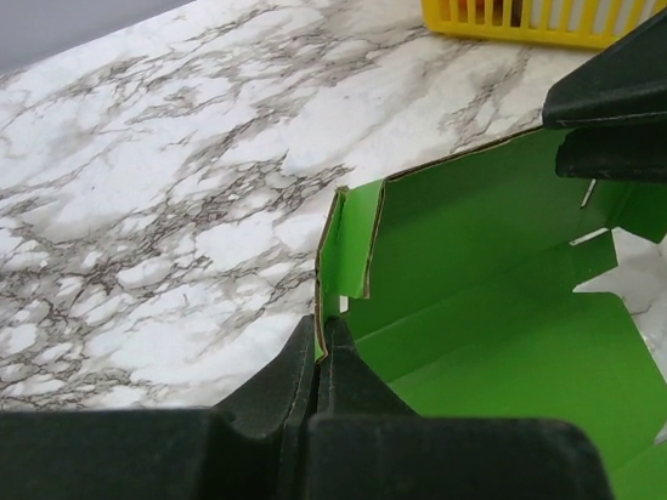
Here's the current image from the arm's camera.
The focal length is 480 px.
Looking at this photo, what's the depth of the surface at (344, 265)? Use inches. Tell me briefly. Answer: The range from the camera to the surface at (344, 265) is 5.2 inches.
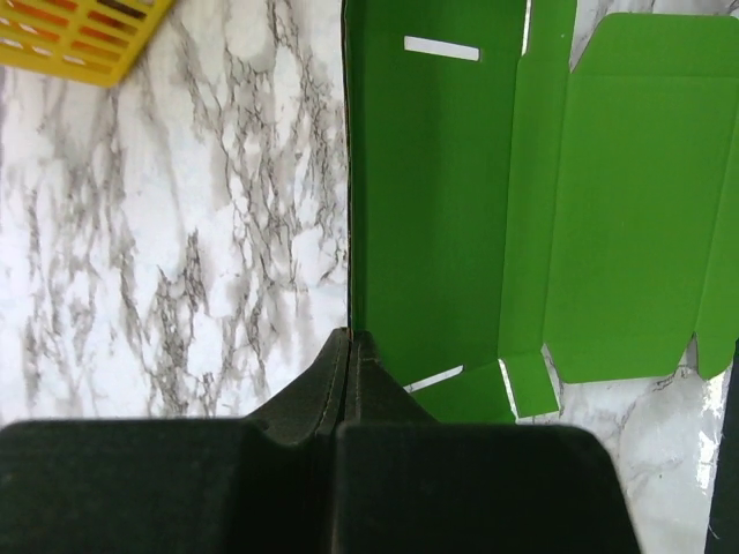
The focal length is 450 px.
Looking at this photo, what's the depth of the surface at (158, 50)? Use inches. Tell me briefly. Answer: The range from the camera to the surface at (158, 50) is 15.7 inches.
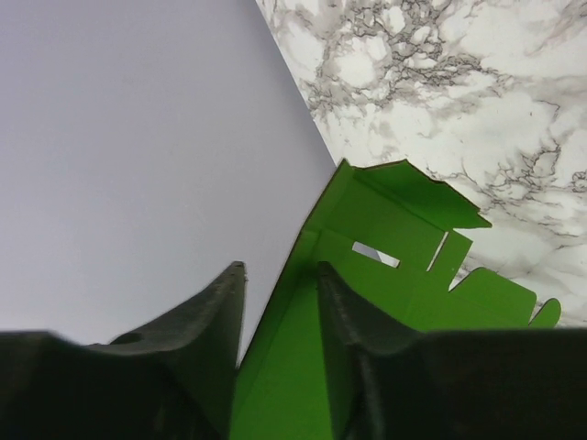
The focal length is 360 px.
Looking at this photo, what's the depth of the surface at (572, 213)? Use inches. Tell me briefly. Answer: The range from the camera to the surface at (572, 213) is 9.7 inches.
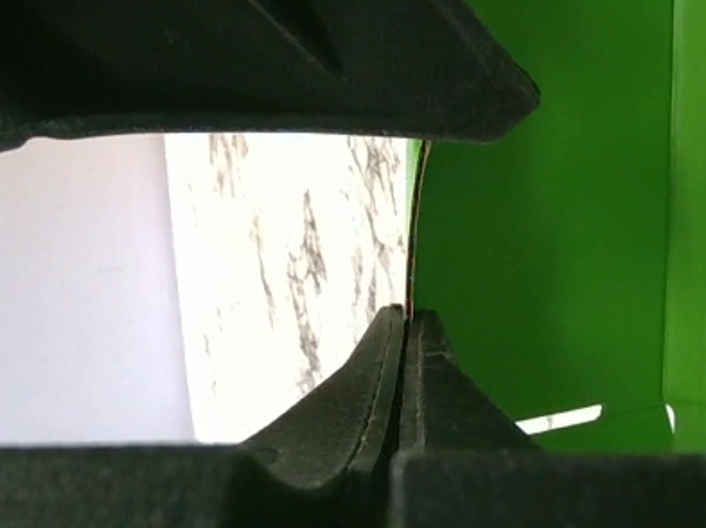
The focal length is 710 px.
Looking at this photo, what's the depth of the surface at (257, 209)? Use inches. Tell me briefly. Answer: The range from the camera to the surface at (257, 209) is 20.7 inches.
